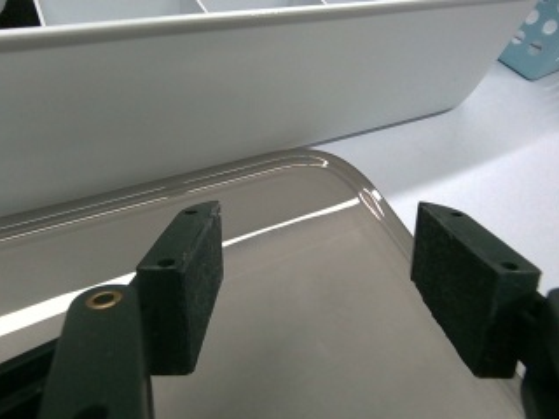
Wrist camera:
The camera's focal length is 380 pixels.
What is the direct line distance between the spot at pixel (x=14, y=283) and the spot at pixel (x=151, y=189)? Give it in mm. Roughly is fine.
Close to 60 mm.
How far is the spot at pixel (x=289, y=128) away from the spot at pixel (x=96, y=311)? Give it in mm. Roughly is fine.
Approximately 133 mm.
Let me know the depth of the spot at pixel (x=96, y=311). Give it in mm. Roughly is fine.
65 mm or so.
180 mm: is the spot at pixel (x=186, y=369) farther than that from the camera? Answer yes or no.
No.
